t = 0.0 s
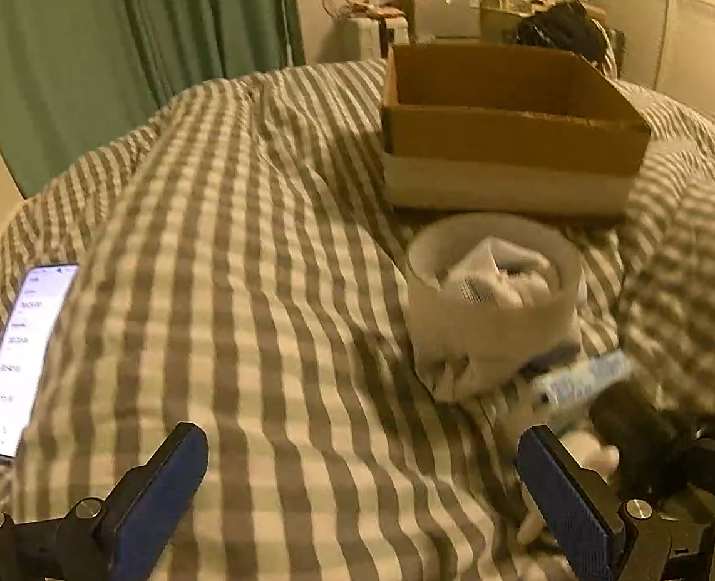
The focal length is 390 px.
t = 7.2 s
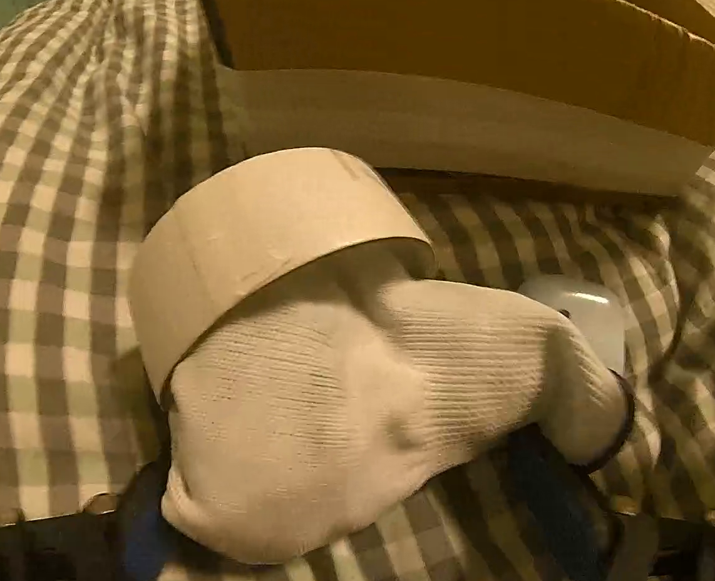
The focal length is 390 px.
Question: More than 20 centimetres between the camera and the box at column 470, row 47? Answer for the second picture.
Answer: no

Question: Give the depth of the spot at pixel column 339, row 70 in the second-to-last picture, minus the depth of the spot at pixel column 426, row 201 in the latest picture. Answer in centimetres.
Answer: 37.7

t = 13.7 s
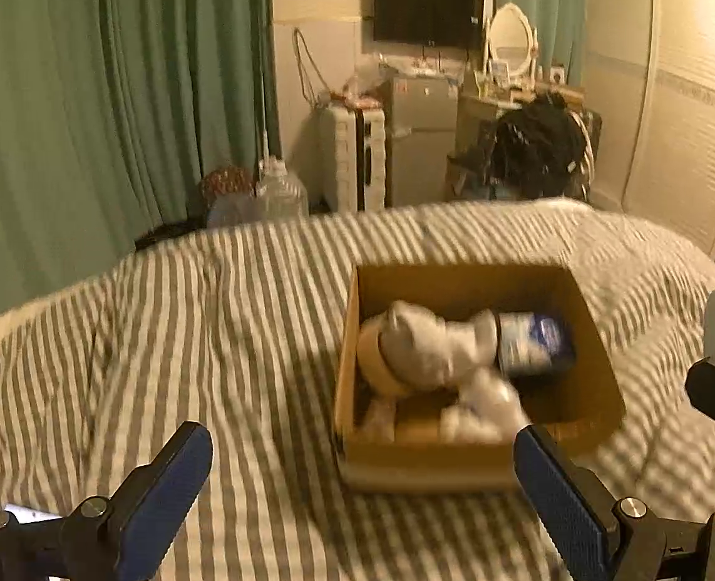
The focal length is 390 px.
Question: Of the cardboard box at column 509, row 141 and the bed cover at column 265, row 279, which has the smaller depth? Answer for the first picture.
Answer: bed cover

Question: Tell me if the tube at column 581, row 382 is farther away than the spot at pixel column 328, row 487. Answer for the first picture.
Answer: yes

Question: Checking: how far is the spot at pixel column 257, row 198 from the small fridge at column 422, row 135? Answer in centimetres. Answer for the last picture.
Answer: 94.0

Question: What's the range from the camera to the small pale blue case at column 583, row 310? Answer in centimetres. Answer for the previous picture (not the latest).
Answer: 12.6

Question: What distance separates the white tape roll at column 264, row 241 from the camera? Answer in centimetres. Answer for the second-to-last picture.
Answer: 6.9

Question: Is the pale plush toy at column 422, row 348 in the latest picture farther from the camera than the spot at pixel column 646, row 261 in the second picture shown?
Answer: yes

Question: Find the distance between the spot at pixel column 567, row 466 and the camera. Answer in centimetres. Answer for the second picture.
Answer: 7.9

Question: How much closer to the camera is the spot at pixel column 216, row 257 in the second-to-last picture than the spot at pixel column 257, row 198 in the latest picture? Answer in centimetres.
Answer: 154.4

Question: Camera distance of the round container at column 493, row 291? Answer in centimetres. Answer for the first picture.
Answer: 15.6

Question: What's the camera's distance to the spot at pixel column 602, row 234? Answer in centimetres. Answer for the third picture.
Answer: 62.3

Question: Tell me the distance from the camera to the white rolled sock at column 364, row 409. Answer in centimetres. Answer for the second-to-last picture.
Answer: 7.2

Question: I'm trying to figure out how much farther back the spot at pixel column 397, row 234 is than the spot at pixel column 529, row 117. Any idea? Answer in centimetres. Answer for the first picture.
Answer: 8.5

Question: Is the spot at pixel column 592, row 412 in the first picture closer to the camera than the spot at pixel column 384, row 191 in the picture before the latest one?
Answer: no

